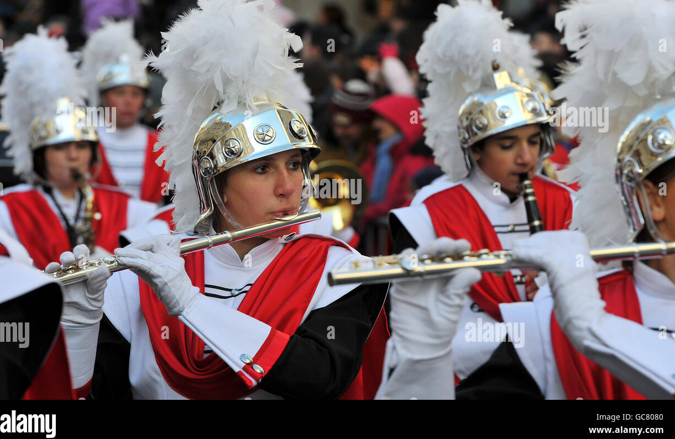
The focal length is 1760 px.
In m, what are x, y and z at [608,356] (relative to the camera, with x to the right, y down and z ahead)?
(0.63, 0.32, 4.11)

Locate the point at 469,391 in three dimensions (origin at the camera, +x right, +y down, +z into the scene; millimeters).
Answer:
(359, 468, 4799)

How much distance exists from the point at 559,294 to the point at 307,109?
591cm

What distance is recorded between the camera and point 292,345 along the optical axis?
4.89 meters

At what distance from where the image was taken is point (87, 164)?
1087 cm

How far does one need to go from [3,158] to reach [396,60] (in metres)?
5.34

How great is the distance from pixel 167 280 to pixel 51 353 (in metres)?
0.43

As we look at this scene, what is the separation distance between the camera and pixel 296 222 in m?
5.50

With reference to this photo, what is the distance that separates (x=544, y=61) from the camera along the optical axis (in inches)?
562

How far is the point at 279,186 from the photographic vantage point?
553 cm

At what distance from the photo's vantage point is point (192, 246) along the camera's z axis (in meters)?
5.31

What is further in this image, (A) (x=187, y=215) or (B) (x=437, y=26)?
(B) (x=437, y=26)

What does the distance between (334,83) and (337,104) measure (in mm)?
2092

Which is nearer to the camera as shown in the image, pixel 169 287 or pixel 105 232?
pixel 169 287

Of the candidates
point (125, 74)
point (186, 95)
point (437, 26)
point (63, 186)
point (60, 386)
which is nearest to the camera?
point (60, 386)

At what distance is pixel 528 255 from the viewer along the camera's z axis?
4.21 meters

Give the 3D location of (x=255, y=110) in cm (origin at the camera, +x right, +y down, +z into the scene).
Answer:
(-26, -34, 554)

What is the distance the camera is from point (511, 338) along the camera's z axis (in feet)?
16.0

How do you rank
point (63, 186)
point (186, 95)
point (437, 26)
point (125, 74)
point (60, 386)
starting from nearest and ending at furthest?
point (60, 386)
point (186, 95)
point (437, 26)
point (63, 186)
point (125, 74)

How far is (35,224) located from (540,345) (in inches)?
234

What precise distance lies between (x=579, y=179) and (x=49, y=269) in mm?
1980

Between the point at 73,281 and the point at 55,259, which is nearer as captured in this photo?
the point at 73,281

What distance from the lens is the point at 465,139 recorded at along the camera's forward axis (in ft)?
28.0
